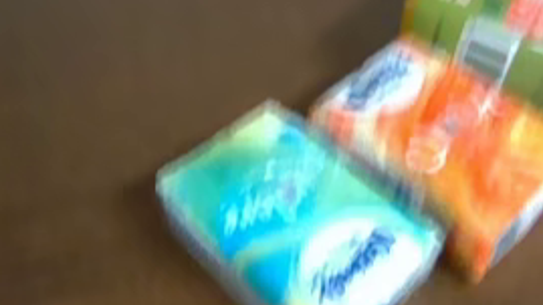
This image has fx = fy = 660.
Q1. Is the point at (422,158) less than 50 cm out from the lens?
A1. Yep.

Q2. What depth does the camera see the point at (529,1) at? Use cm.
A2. Approximately 22.6 cm.

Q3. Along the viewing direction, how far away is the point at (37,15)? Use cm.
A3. Around 31.6 cm.

